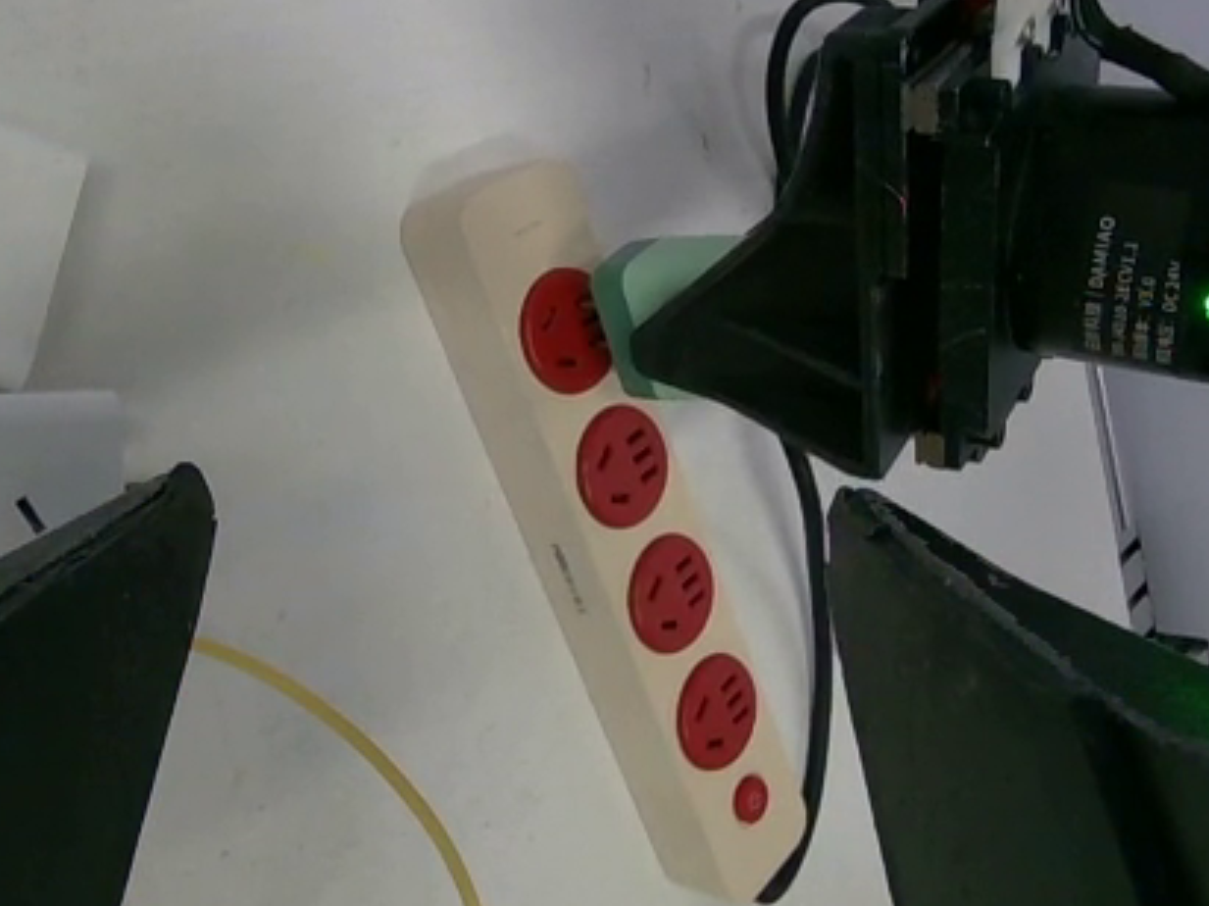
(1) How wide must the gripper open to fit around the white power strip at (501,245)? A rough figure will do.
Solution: 52 millimeters.
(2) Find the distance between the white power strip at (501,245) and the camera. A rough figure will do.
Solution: 320 millimeters.
